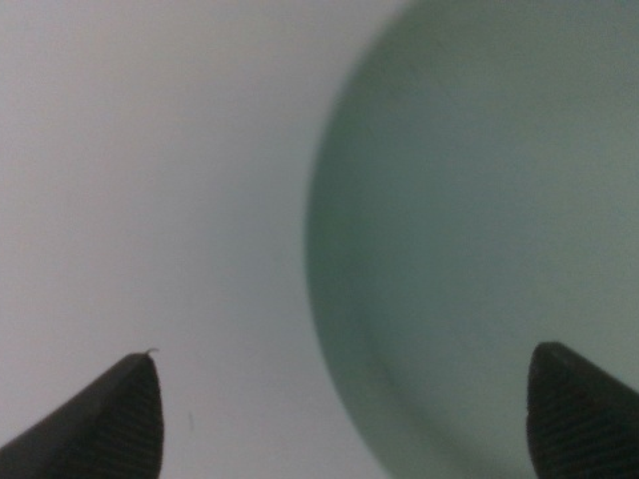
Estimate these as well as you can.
How far into the scene is pixel (392, 76), counting from the camera (cm)? Return JSON.
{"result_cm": 19.6}
Relative to pixel (87, 429), how far back does pixel (424, 141) sit (cm)? Return JSON.
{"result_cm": 10.6}
8.2cm — is pixel (388, 212) closer than that to the camera? Return JSON.
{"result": false}
How far from the camera would you say pixel (73, 330) is (cm)? Return JSON.
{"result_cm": 19.4}
What depth would a depth sensor at the camera report for pixel (574, 123) (cm)? Return JSON.
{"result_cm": 19.5}
How far does pixel (439, 193) lie from the point of view of this shot (cm)? Return JSON.
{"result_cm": 19.4}
